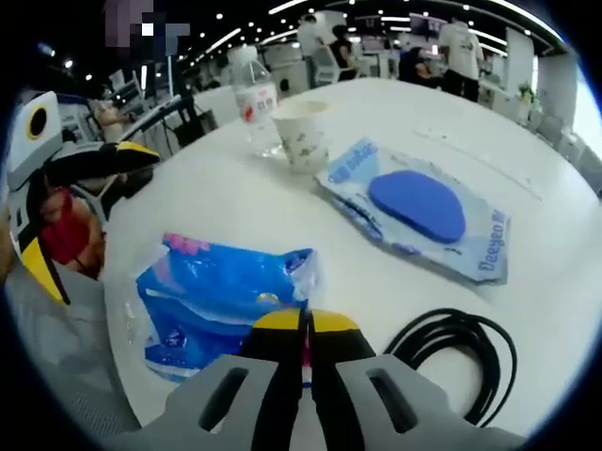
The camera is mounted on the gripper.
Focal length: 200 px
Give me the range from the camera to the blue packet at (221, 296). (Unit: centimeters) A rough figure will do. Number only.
12
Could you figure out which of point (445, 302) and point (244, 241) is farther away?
point (244, 241)
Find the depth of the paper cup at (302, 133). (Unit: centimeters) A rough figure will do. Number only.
20
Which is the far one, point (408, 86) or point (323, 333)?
point (408, 86)
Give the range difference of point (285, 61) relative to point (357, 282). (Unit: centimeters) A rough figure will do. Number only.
344
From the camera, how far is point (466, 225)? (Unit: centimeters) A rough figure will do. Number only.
14
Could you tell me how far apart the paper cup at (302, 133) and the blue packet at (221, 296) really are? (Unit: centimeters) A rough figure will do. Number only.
17
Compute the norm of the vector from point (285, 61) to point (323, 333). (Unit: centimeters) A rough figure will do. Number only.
524
